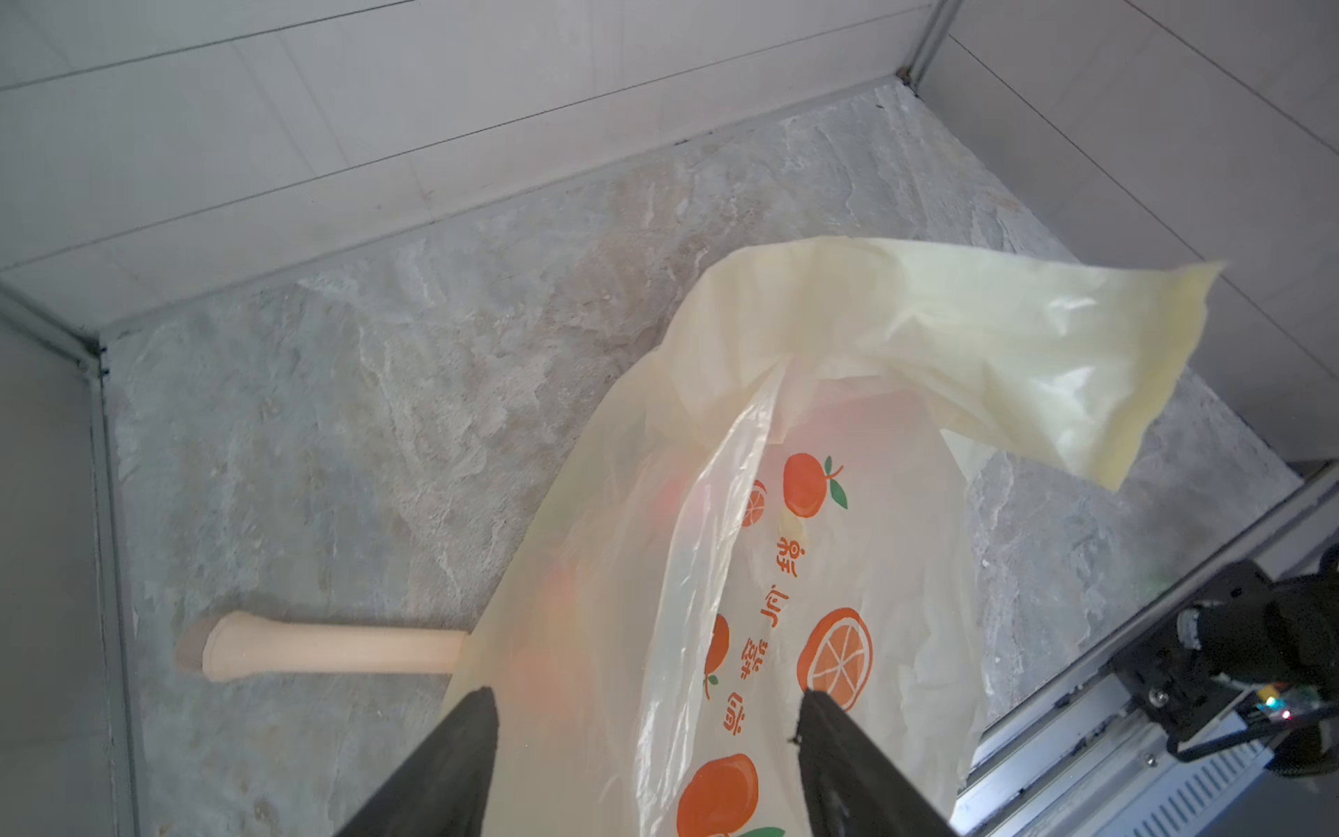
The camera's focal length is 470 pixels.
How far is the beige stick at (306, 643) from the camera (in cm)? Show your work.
Physical size ≈ 22.5 cm
Edge pixels: (177, 647), (467, 640)
Size in the image = sqrt((467 - 177)^2 + (647 - 640)^2) = 290 px
Depth = focal length * physical size / size in the image = 470 * 22.5 / 290 = 36.5 cm
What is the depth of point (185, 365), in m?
0.455
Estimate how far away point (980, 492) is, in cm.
50.0
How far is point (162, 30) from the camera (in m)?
0.372
